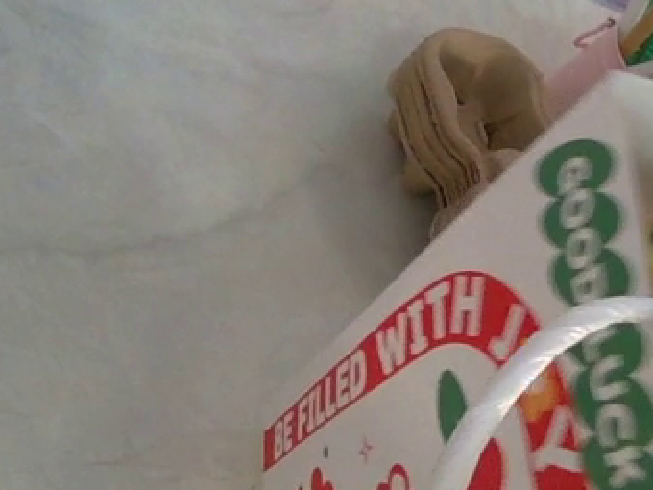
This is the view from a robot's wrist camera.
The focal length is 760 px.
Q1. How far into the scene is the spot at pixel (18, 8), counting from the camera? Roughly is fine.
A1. The camera is 44 centimeters from the spot at pixel (18, 8).

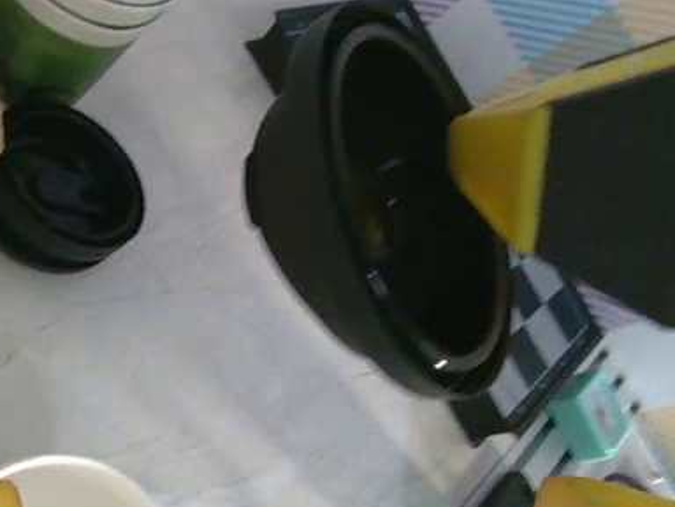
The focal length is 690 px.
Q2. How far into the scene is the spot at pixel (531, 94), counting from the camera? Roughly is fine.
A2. The camera is 18 centimeters from the spot at pixel (531, 94).

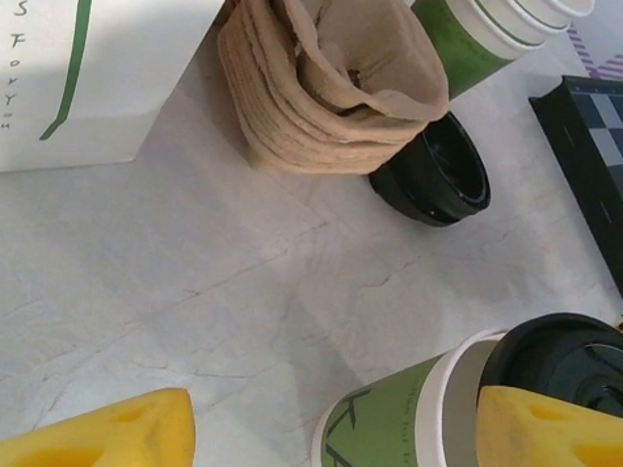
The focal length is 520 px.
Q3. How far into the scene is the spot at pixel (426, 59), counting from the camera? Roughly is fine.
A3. The camera is 29 centimeters from the spot at pixel (426, 59).

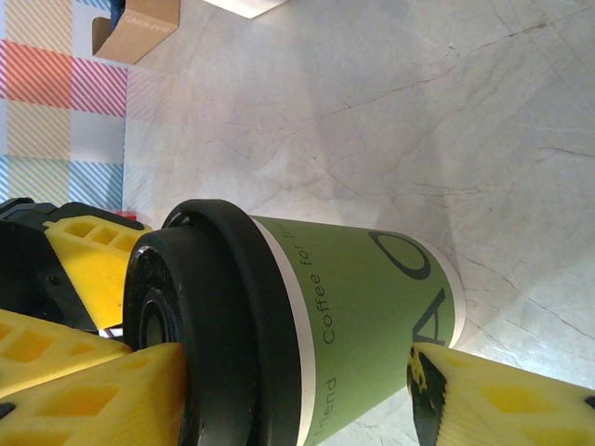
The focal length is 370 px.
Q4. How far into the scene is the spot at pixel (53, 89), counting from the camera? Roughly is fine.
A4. The camera is 61 centimeters from the spot at pixel (53, 89).

